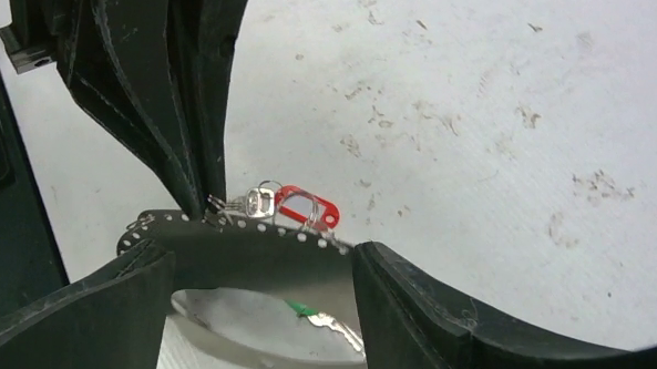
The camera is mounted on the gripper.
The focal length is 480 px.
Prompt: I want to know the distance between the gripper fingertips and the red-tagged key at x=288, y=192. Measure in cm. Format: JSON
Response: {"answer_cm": 20.1}

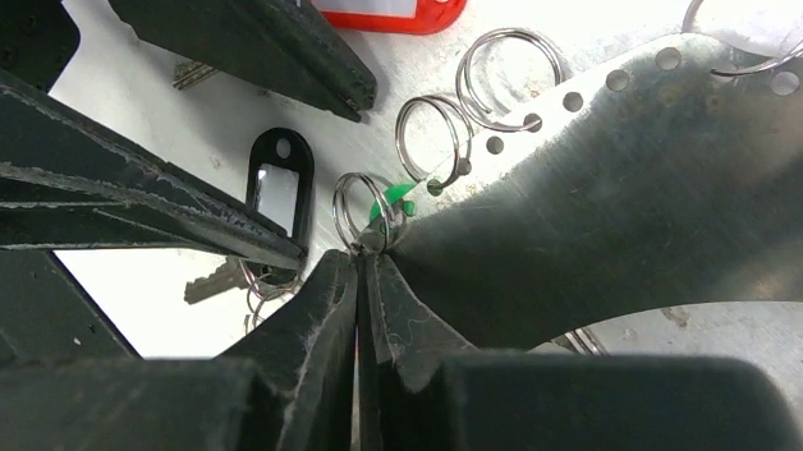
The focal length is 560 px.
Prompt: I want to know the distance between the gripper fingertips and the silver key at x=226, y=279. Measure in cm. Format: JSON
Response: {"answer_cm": 5.9}

